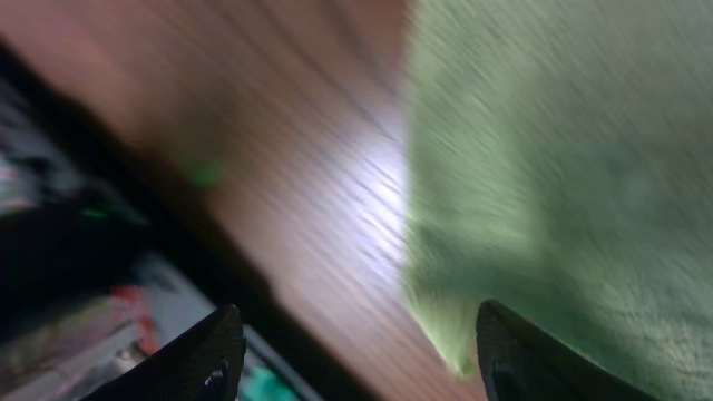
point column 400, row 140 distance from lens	14 cm
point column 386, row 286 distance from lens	16 cm
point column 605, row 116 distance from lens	11 cm
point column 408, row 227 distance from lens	15 cm
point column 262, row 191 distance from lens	18 cm
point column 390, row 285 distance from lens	16 cm
